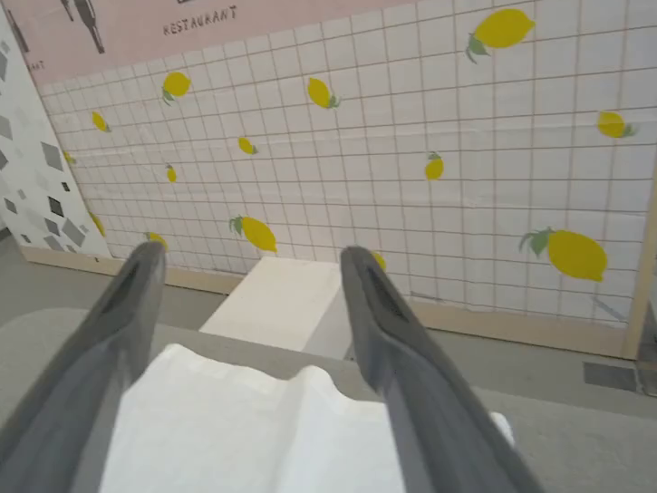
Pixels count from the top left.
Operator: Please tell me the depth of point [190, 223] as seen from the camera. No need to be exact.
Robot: 109 cm or so.
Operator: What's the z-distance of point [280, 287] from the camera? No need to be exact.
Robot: Its depth is about 94 cm.
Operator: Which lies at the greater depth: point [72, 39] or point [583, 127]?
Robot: Probably point [72, 39].
